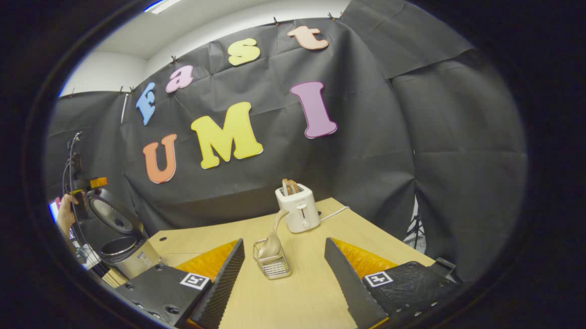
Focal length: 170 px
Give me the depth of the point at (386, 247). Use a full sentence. The camera sees the point at (386, 247) at a depth of 324mm.
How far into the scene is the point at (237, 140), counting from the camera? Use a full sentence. From where the picture was taken, the point at (237, 140) is about 769mm away.
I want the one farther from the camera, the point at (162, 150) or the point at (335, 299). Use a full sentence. Between the point at (162, 150) and the point at (335, 299), the greater distance from the camera belongs to the point at (162, 150).
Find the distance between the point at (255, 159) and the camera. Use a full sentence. Relative to the camera, the point at (255, 159) sits at a depth of 769mm.
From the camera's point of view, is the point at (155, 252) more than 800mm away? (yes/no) no
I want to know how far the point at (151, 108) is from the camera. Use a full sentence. The point at (151, 108) appears at a camera distance of 798mm.
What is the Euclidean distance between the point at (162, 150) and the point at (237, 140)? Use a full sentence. Measured in 3D, the distance from the point at (162, 150) to the point at (237, 140) is 540mm.
